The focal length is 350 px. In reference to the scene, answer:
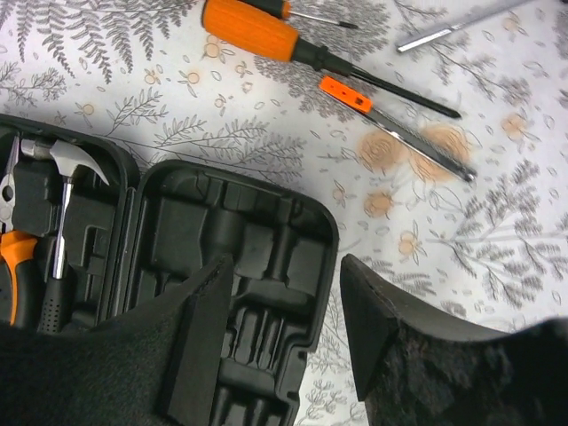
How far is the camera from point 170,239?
0.260m

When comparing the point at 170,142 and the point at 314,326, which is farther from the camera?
the point at 170,142

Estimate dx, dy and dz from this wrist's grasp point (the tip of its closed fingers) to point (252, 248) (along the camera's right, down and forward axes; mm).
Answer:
(-24, 4, 95)

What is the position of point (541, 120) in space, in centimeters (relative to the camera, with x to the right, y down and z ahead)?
(17.4, -6.6, 23.4)

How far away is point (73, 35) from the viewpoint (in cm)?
26.0

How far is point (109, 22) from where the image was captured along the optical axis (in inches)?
10.06

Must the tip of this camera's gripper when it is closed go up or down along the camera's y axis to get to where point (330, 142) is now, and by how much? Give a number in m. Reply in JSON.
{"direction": "up", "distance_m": 0.072}

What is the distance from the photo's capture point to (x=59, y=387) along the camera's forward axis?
4.5cm

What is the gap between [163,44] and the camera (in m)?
0.254

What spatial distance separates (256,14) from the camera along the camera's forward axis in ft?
0.726

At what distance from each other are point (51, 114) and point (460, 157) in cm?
31.1

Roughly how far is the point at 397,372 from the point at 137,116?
0.260m

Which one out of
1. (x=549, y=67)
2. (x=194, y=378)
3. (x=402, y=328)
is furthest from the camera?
(x=549, y=67)

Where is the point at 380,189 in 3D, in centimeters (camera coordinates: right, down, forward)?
(6.8, -2.0, 25.3)

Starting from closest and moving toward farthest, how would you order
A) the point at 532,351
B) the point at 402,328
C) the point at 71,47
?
the point at 532,351
the point at 402,328
the point at 71,47

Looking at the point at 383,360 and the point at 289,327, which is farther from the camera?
the point at 289,327

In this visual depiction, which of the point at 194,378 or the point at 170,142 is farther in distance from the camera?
the point at 170,142

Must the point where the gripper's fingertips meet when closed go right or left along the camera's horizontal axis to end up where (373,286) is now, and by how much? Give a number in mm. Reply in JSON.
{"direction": "right", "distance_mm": 26}

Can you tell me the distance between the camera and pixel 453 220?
0.251 m

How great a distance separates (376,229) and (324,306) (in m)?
0.069

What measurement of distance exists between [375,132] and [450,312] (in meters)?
0.147

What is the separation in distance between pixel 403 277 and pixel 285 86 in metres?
0.165

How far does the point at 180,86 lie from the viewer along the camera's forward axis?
0.843ft

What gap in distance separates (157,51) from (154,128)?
0.055 m

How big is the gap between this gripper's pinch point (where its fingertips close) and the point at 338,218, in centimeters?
11.8

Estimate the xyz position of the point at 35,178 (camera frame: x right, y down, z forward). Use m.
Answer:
(-0.185, -0.028, 0.252)

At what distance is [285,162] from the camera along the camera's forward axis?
0.844 ft
